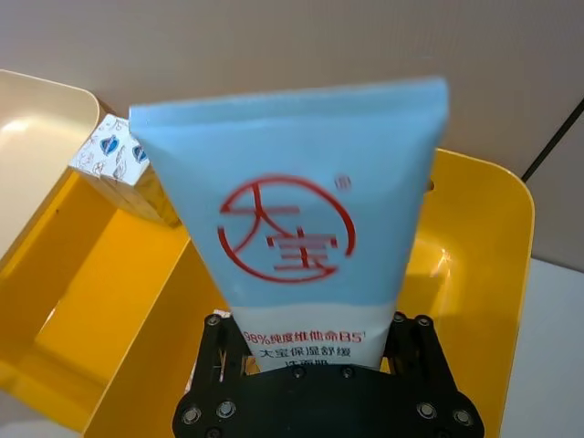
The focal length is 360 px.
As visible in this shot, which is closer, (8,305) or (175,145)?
(175,145)

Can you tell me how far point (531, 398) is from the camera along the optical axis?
0.934ft

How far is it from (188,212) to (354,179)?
0.135ft

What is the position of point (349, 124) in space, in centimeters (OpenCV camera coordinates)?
(1.2, -2.0, 7.6)

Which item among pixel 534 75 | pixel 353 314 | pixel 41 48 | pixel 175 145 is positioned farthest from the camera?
pixel 41 48

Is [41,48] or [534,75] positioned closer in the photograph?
[534,75]

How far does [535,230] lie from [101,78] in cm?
41.8

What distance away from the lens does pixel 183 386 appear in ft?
0.942

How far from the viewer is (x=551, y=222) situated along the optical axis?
0.882ft

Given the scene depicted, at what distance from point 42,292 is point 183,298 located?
0.618 feet

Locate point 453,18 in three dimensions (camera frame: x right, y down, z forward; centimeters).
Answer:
(7.5, -9.3, 16.5)

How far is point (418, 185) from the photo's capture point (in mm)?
86

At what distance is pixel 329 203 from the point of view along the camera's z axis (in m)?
0.085

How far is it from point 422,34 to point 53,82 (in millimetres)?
405

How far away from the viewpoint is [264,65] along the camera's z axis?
0.804 feet

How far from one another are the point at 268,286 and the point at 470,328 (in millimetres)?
225

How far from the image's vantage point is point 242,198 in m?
0.085

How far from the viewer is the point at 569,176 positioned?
222 millimetres

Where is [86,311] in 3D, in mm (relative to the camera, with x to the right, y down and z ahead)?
(-210, 94, 359)

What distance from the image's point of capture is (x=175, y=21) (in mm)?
241

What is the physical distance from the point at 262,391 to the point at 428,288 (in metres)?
0.248

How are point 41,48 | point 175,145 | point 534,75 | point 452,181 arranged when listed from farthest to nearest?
point 41,48 → point 452,181 → point 534,75 → point 175,145

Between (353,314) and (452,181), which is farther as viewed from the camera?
(452,181)
